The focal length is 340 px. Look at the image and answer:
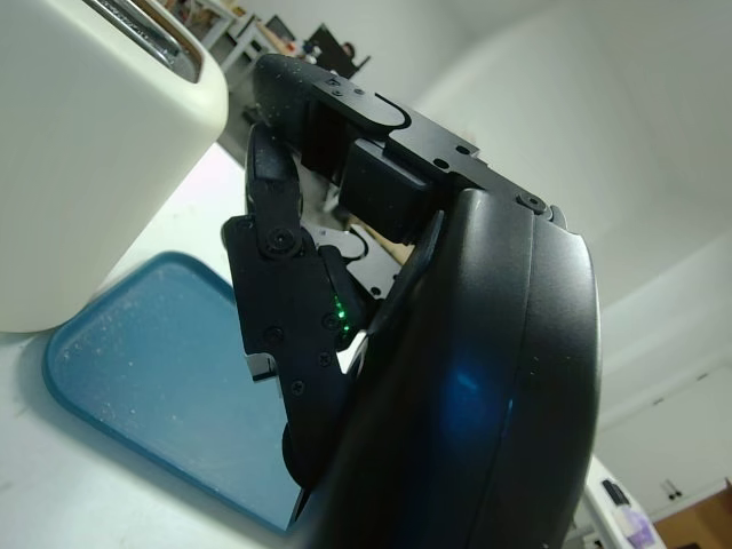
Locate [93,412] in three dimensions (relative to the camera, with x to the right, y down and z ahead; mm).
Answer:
(-135, 75, 177)

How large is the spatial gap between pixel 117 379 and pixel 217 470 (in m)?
0.08

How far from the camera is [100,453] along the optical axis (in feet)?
0.56

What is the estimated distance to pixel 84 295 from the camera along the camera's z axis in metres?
0.19

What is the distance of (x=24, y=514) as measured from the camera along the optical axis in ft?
0.45

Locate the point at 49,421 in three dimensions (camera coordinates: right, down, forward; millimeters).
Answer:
(-148, 75, 164)

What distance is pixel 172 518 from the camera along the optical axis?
0.588 feet

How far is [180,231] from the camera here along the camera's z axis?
311 mm

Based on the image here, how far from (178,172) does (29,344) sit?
0.400ft

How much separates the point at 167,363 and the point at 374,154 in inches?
8.29

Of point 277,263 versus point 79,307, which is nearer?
point 277,263

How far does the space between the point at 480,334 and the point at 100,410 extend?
21.0 centimetres

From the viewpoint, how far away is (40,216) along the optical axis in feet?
0.46

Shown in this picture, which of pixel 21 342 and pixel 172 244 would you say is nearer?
pixel 21 342

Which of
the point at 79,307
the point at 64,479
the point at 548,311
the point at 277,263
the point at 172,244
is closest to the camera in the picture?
the point at 548,311

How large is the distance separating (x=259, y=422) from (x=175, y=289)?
11.9cm

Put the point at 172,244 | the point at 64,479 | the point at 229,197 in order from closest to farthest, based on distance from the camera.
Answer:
the point at 64,479
the point at 172,244
the point at 229,197

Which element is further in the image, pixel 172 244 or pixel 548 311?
pixel 172 244

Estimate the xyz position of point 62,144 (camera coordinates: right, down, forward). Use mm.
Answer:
(-105, -45, 123)

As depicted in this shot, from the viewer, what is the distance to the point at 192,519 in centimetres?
18.6

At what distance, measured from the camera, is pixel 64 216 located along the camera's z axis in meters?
0.14

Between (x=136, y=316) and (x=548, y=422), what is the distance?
0.810ft

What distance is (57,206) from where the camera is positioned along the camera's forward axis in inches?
5.53
